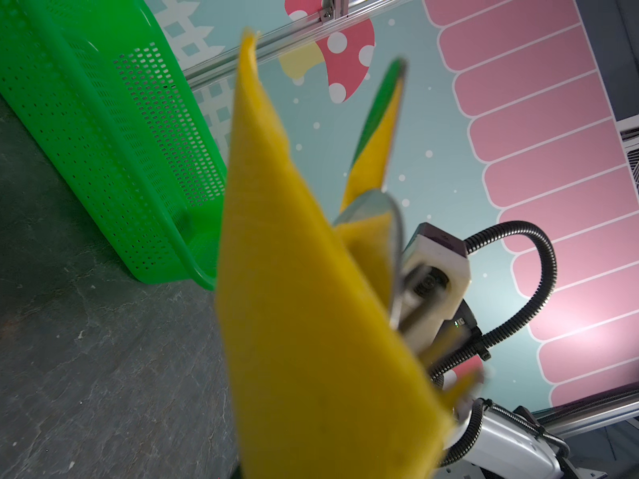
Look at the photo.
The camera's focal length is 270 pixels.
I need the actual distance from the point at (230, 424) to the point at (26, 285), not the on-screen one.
A string stretched from the point at (230, 424) to the point at (26, 285) would measure 338 mm.

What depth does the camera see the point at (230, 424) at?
The camera's distance to the point at (230, 424) comes out to 431 mm.

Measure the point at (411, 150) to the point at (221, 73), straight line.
The segment joining the point at (411, 150) and the point at (221, 73) has a length of 484 mm.

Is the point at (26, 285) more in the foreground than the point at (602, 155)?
yes

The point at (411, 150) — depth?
Seen from the camera, the point at (411, 150) lies at a depth of 636 mm.

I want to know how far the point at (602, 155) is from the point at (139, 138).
The actual distance between the point at (602, 155) and the point at (139, 138) is close to 953 mm.

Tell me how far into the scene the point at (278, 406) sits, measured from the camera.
Along the camera's viewing axis, the point at (278, 406) is 71 mm out.

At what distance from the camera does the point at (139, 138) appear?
The z-distance from the camera to the point at (139, 138) is 417 mm.

